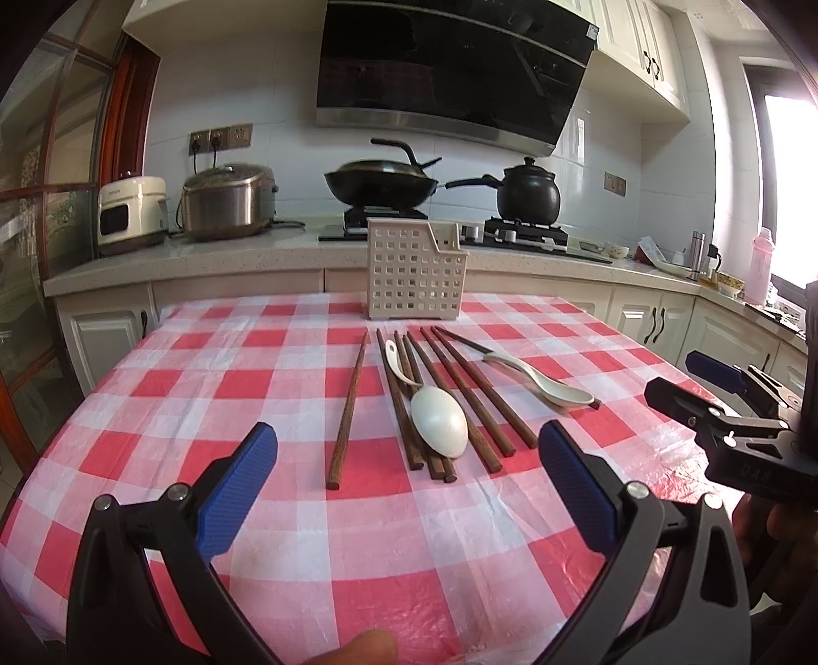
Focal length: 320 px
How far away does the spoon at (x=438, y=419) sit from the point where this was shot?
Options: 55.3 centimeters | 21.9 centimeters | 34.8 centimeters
21.9 centimeters
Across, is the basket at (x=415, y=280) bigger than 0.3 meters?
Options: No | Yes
No
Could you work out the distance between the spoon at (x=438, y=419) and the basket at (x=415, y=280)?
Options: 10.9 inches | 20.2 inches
10.9 inches
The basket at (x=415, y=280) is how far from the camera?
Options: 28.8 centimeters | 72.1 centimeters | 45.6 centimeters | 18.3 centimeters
45.6 centimeters
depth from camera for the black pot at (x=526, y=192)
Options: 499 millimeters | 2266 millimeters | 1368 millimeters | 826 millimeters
826 millimeters
